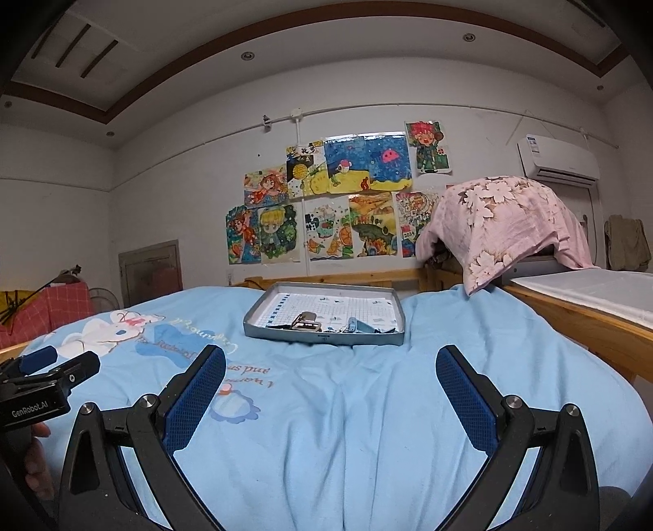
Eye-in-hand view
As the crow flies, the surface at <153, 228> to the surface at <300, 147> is 1.36 m.
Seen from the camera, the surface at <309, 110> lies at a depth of 1.36 m.
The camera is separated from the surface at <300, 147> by 1.40 m.
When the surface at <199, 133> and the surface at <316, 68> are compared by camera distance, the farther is the surface at <199, 133>.
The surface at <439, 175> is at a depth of 1.27 m.
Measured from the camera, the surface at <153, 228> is 1.67 m away.
